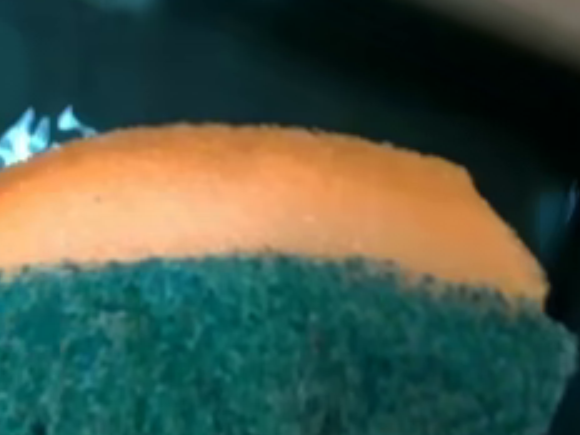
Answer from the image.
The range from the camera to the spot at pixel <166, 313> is 2.3in.
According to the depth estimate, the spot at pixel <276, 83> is 7.8in from the camera.
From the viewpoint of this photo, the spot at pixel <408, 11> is 7.1in away.
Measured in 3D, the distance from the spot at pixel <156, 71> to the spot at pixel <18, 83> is 1.3in.
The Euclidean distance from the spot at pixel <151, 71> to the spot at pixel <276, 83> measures 1.2in.
